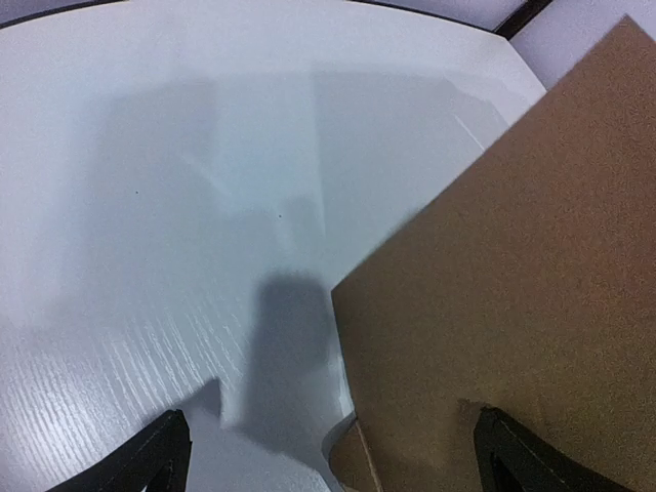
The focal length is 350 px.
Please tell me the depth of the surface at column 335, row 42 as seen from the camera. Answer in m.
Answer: 0.289m.
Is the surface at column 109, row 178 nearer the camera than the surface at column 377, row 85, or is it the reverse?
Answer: The surface at column 109, row 178.
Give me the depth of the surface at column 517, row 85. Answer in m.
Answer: 0.474m.
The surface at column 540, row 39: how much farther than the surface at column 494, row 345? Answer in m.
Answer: 0.482m.
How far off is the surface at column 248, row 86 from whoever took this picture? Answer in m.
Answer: 0.224m.
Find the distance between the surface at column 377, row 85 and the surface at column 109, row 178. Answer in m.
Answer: 0.233m.
